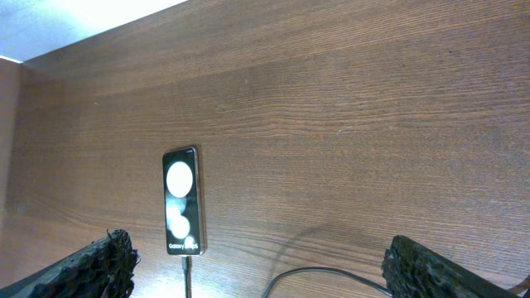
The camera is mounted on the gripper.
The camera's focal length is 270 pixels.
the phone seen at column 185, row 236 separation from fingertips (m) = 0.354
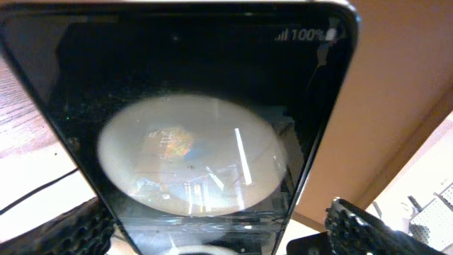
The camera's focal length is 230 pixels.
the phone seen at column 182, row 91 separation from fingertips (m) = 0.057
